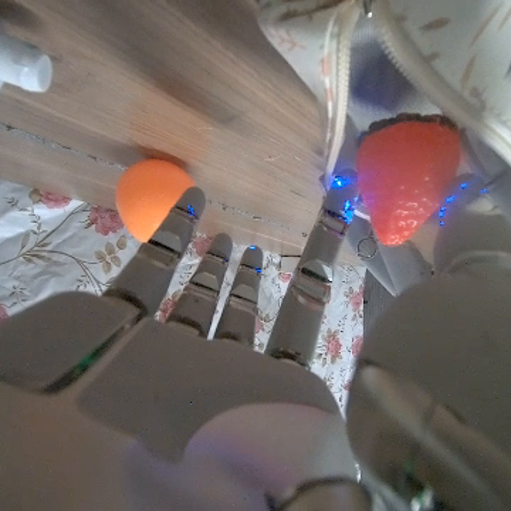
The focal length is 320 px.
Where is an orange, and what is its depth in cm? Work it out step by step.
Location: (155, 182)
Endpoints: (123, 222), (172, 163)
Span in the image = √((172 − 123)² + (222 − 163)²) = 77 px
Physical span ≈ 6.4 cm
Distance = focal length × physical span ÷ span in the image = 320 × 6.4 ÷ 77 = 26.6 cm
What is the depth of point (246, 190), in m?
0.344
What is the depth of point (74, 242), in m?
0.531
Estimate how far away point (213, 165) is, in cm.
28.1
